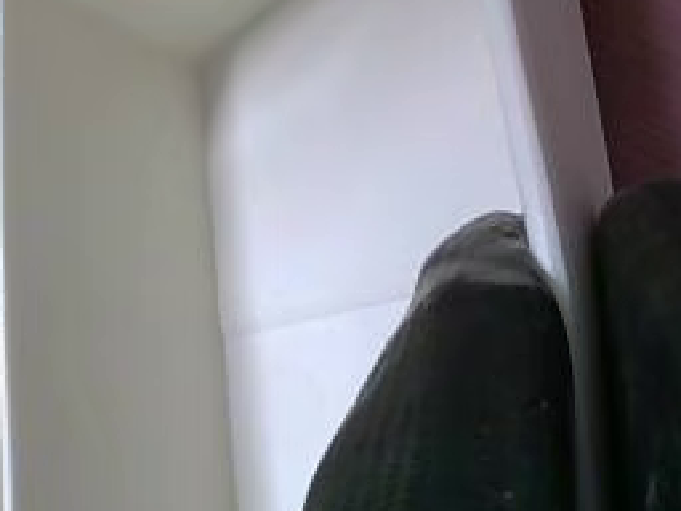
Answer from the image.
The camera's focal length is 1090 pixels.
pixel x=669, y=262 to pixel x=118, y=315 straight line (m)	0.083
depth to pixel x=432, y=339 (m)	0.072
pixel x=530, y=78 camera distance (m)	0.088
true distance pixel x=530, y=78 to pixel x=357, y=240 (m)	0.054
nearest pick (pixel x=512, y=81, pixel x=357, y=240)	pixel x=512, y=81
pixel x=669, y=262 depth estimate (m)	0.073
